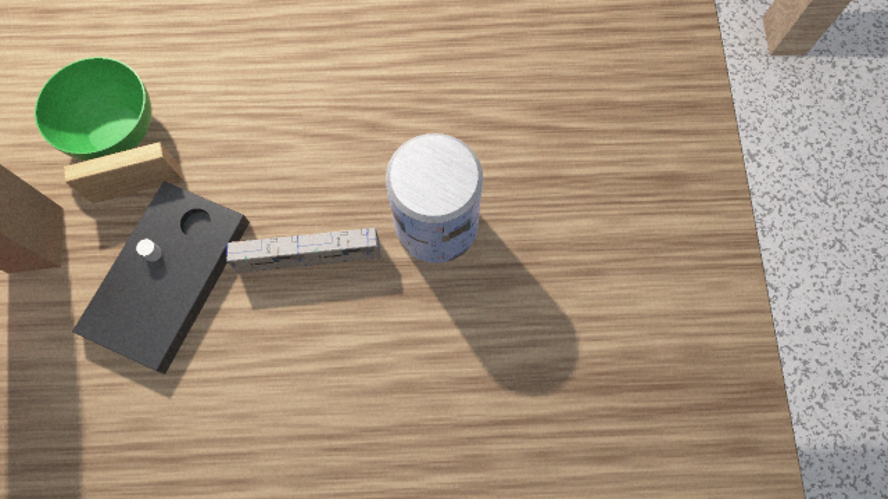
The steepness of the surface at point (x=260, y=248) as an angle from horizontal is 0 deg.
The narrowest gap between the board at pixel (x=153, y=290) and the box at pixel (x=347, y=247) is 0.005 m.
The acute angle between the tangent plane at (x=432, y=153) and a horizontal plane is 0 deg.
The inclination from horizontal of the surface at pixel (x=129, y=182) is 90 deg.
